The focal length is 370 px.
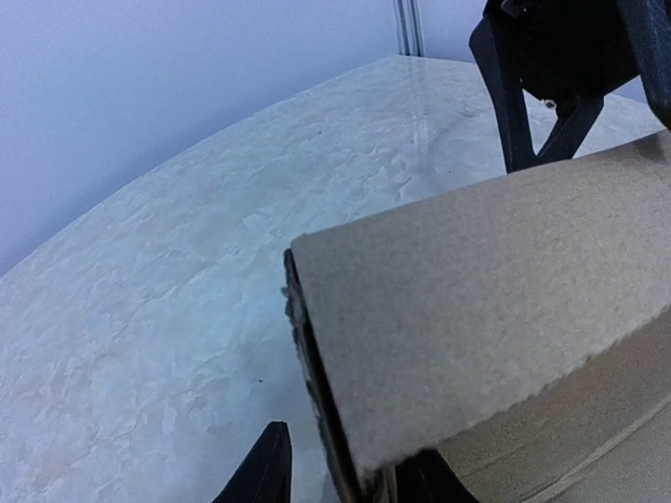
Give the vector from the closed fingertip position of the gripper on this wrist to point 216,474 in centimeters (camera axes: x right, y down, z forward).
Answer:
(-4.8, 3.6, 2.8)

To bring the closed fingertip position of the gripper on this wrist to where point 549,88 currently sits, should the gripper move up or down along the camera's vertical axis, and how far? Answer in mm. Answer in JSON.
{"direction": "up", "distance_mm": 121}

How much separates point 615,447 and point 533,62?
0.498 ft

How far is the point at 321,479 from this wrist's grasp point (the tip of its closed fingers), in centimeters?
3.8

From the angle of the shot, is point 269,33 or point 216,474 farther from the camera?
point 269,33

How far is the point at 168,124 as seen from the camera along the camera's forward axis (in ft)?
1.24

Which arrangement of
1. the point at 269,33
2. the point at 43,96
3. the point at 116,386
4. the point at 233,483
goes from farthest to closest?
the point at 269,33 > the point at 43,96 > the point at 116,386 > the point at 233,483

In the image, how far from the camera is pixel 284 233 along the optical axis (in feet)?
0.75

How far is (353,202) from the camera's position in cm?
23.9

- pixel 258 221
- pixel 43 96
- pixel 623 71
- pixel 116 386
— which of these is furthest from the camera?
pixel 43 96

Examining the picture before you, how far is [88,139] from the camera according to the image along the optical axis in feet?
1.05

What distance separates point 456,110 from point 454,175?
0.12 meters

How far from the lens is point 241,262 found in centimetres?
21.6

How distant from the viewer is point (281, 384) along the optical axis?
15.0 centimetres

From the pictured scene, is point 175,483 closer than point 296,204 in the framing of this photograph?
Yes

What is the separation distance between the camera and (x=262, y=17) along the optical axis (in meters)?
0.40

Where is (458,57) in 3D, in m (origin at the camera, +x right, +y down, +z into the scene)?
(0.205, -0.327, 0.539)

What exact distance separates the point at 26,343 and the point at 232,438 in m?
0.19

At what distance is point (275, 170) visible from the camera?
0.30 meters

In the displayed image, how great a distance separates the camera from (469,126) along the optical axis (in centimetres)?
29.6

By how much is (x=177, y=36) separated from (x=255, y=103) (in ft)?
0.45

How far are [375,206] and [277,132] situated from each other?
0.590 feet

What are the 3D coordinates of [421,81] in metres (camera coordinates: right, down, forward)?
(0.104, -0.208, 0.409)

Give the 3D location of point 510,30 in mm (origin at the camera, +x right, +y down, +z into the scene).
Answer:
(72, -92, 123)

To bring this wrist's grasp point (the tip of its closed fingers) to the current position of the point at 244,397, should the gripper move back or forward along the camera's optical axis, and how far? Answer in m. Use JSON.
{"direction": "forward", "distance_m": 0.053}

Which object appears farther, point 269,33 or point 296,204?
point 269,33

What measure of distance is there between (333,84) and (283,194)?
0.27 meters
